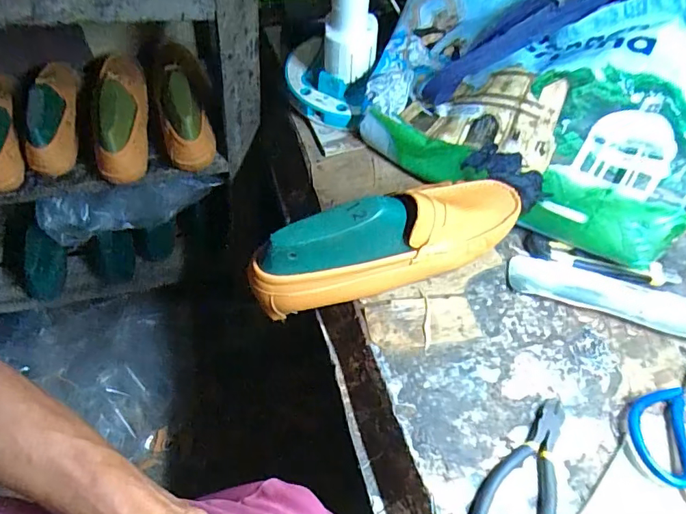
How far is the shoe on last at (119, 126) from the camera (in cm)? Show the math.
Opposite edges: (119, 53), (119, 183)
Real size ≈ 21.2 cm
Size in pixels = 183 - 53 = 130 px
Focal length ≈ 480 px
Depth = focal length * real size / size in pixels = 480 * 21.2 / 130 = 78.3 cm
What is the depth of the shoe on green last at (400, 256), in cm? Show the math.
Opposite edges: (248, 282), (520, 199)
Real size ≈ 28.5 cm
Size in pixels = sqrt((520 - 248)^2 + (282 - 199)^2) = 284 px
Depth = focal length * real size / size in pixels = 480 * 28.5 / 284 = 48.2 cm
